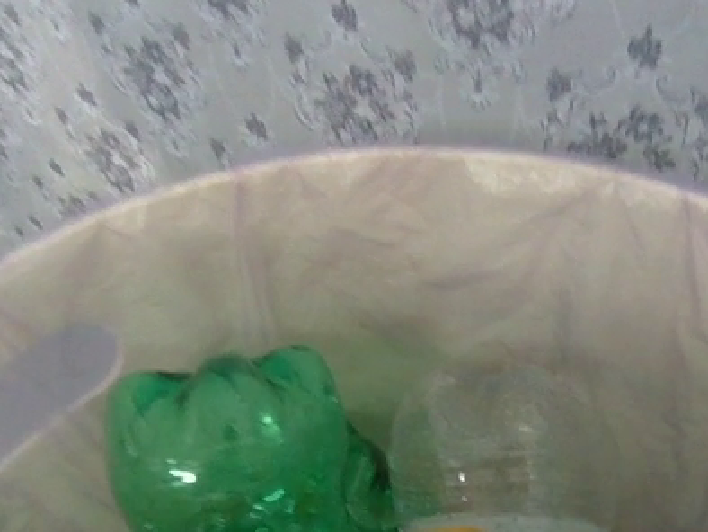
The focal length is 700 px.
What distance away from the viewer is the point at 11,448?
0.18 meters

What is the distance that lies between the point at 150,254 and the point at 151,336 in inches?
1.15

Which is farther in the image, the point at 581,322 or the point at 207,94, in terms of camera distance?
the point at 207,94

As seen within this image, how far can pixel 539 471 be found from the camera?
0.600ft

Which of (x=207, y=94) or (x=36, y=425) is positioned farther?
(x=207, y=94)

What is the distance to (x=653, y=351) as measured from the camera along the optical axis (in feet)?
0.62

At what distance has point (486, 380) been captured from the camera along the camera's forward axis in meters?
0.21

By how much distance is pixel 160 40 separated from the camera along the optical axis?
0.35 m

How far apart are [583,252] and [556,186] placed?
0.02m

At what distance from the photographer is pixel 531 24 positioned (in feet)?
0.86

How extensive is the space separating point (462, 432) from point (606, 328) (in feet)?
0.16

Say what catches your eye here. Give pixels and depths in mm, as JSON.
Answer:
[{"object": "bin", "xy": [460, 157], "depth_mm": 178}]

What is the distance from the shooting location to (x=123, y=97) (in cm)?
38.9

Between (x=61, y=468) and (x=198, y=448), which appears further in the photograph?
(x=61, y=468)

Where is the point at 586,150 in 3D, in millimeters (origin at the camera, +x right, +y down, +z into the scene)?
(92, -46, 287)

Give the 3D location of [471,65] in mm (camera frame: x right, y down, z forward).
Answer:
(46, -79, 284)

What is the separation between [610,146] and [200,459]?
20.6 cm

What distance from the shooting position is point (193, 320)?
0.678 feet
